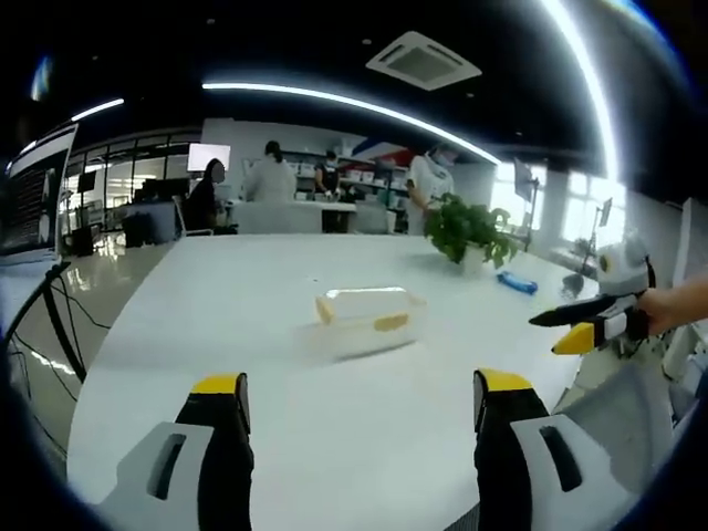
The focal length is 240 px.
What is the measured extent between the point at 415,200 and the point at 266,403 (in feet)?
5.586

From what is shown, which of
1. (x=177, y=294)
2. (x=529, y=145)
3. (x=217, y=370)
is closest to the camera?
(x=217, y=370)

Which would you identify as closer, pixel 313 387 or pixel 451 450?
pixel 451 450

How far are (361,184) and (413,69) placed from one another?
3.300 metres

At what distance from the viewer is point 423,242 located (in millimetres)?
1338

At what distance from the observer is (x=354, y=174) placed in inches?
197.46

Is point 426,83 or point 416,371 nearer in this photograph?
point 416,371

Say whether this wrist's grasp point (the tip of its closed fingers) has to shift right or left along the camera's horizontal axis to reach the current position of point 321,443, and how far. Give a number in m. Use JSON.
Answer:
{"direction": "left", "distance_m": 0.041}

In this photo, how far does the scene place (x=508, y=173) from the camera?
4.309 meters

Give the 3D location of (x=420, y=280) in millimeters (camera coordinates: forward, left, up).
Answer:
(726, -187, -48)

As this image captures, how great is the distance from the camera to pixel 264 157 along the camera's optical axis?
2.065m

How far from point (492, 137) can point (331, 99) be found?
3121 millimetres

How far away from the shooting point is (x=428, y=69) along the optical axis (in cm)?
178.9

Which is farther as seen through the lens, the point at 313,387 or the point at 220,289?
the point at 220,289

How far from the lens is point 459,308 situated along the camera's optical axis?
21.94 inches

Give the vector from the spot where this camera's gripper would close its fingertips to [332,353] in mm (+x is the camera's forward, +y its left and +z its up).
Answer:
(227, 44, -89)

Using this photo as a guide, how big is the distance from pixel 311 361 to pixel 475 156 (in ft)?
19.722

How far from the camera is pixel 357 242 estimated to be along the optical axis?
44.89 inches

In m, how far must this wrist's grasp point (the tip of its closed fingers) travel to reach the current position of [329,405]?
0.182

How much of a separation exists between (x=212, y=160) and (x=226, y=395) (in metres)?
2.426

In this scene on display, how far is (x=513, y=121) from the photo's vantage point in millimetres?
2657

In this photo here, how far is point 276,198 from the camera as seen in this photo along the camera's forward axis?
215.1 cm

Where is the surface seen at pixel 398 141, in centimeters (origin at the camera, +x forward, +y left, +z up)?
(511.3, -90.6, 302.6)

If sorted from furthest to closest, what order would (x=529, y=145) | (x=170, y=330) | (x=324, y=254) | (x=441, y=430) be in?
(x=529, y=145), (x=324, y=254), (x=170, y=330), (x=441, y=430)

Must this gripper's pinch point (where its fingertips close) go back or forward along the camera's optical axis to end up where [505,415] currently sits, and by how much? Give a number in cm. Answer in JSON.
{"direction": "back", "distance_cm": 6.3}

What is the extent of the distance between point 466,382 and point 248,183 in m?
2.466

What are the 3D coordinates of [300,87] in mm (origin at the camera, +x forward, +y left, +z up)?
(2711, 926, 2675)
